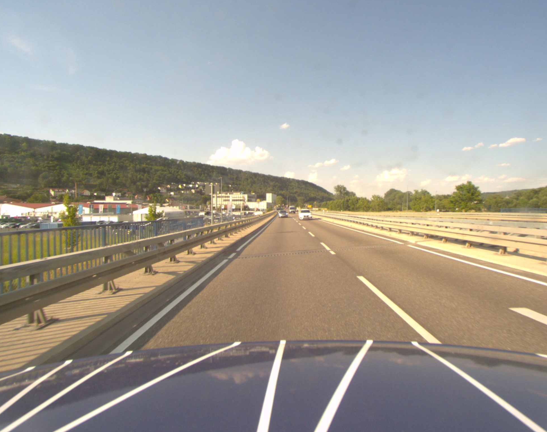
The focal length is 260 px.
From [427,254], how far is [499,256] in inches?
82.6

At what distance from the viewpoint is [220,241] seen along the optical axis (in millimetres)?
12692

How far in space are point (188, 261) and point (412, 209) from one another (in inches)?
2625

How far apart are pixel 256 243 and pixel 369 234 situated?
851 centimetres

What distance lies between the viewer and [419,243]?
1204 centimetres

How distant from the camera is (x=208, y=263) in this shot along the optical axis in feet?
26.5

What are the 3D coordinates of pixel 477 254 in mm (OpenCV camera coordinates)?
(7187, 1356, 8745)

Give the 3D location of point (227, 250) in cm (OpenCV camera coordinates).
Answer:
(-188, 142, 1072)

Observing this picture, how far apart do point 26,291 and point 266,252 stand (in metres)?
7.32

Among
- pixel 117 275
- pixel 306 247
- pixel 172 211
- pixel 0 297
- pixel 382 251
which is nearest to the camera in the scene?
pixel 0 297

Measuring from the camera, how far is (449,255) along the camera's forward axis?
8823 mm

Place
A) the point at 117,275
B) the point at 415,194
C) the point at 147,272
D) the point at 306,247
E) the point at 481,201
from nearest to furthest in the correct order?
the point at 117,275
the point at 147,272
the point at 306,247
the point at 481,201
the point at 415,194

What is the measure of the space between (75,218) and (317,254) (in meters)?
18.7

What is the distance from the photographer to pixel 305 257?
33.0 feet

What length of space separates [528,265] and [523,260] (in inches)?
57.4

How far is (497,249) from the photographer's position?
22.9 feet

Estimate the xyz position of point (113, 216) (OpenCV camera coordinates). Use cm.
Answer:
(-4750, 18, 7830)

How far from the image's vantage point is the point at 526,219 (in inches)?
735

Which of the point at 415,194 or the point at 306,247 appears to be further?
the point at 415,194

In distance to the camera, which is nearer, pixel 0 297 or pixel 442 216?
pixel 0 297

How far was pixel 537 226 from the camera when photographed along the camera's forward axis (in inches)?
698

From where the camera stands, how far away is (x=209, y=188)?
15.9 meters

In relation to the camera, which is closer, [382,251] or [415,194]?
[382,251]
